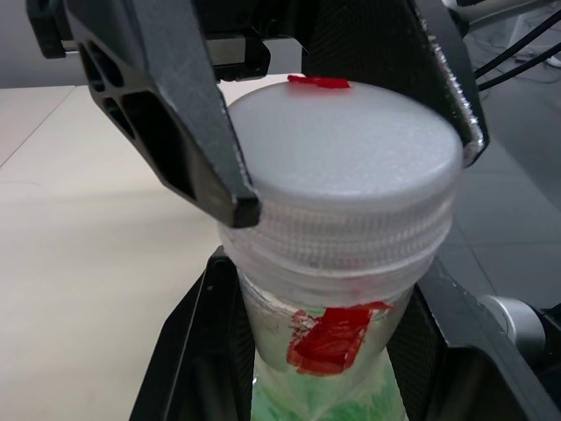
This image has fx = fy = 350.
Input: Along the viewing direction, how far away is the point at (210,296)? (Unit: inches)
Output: about 2.5 in
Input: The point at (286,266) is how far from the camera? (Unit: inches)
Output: about 2.0 in
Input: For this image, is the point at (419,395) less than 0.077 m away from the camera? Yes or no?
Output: yes
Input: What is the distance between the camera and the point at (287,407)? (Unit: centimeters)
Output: about 8.2 cm
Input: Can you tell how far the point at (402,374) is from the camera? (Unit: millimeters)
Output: about 66 mm
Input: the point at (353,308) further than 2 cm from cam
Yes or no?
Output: yes
